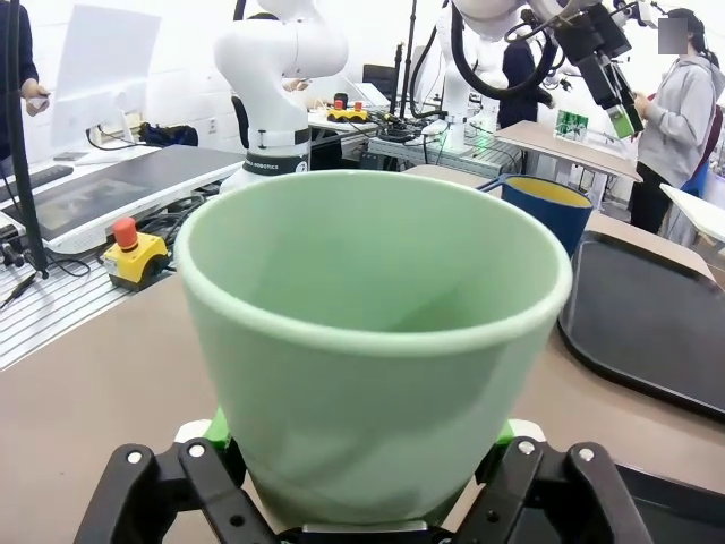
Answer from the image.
What is the depth value of the blue mug near (549, 204)? No need to be exact. Answer in a sentence.
Its depth is about 277 mm.
What is the depth value of the mint-green cup near (373, 351)? No need to be exact. Answer in a sentence.
Its depth is about 57 mm.
What is the depth value of the spot at (75, 37)? No need to be exact. Answer in a sentence.
Its depth is about 708 mm.
What is the depth value of the spot at (546, 273)? No need to be exact. Answer in a sentence.
Its depth is about 87 mm.
What is the depth value of the spot at (668, 330)? No need to be exact. Answer in a sentence.
Its depth is about 352 mm.
What is the depth value of the spot at (468, 235)? No need to be exact. Answer in a sentence.
Its depth is about 117 mm.
If I drew a straight line from the spot at (468, 235) to the mint-green cup near (373, 351), how long would it be? No need to be exact. Answer in a sentence.
It's about 70 mm.
The blue mug near (549, 204) from the spot at (668, 330), distance? No need to be exact. Tell me briefly.
Roughly 231 mm in a straight line.
